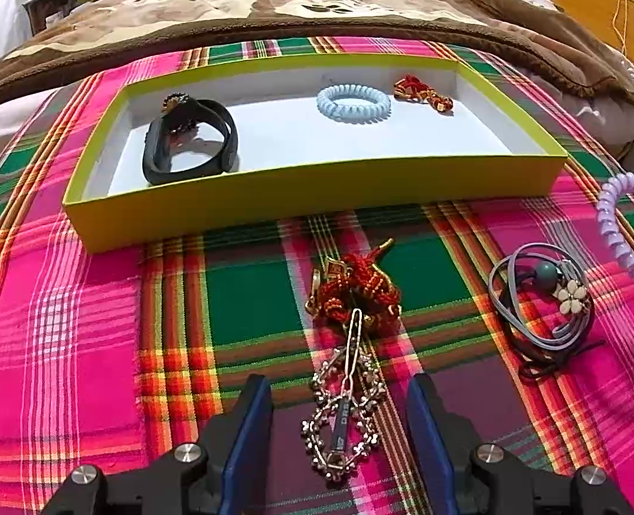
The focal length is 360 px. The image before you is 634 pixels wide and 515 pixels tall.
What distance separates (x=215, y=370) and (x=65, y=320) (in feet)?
0.261

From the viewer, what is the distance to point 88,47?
554 mm

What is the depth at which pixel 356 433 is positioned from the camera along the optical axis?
0.366 ft

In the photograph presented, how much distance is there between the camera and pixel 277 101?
254mm

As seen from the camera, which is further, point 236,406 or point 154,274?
point 154,274

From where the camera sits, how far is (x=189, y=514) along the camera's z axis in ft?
0.189

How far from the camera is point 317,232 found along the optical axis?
171 millimetres

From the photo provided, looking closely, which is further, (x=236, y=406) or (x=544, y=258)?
(x=544, y=258)

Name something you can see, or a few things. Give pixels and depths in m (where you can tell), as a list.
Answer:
- yellow-green tray [319, 191]: 0.164 m
- red-and-gold knotted charm [359, 291]: 0.136 m
- blue coil tie [355, 103]
- black band [188, 148]
- red charm [423, 91]: 0.264 m
- brown blanket [319, 9]: 0.763 m

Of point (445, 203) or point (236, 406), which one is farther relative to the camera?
point (445, 203)

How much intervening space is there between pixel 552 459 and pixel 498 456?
6.4 centimetres

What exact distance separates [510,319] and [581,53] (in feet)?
2.845

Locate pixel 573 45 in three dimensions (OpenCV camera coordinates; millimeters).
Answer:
(635, -567, 635)

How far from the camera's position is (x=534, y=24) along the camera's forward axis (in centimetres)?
74.3

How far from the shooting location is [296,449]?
0.108 metres

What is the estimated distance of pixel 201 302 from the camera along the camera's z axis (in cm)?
14.4

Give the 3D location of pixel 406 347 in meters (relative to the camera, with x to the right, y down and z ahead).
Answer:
(0.034, 0.035, 0.134)

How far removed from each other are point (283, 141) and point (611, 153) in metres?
0.879
